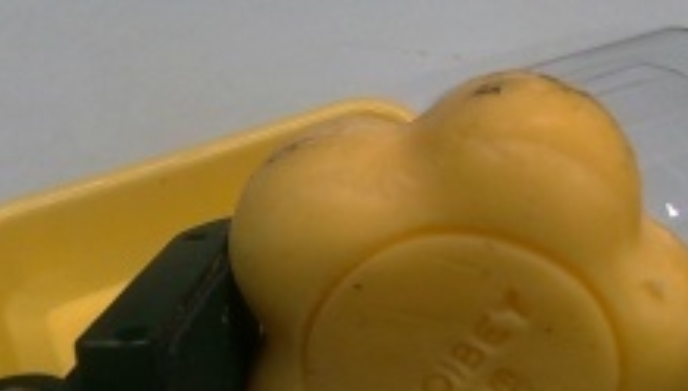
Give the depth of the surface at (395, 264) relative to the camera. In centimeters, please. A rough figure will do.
8 centimeters.
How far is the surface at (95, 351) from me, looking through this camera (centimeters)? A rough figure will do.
7 centimeters.
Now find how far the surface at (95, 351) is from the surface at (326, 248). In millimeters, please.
26 millimeters.
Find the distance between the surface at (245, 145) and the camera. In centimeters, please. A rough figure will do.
26 centimeters.
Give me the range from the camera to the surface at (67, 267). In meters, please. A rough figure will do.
0.26 meters.
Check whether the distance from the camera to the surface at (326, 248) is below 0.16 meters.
Yep.
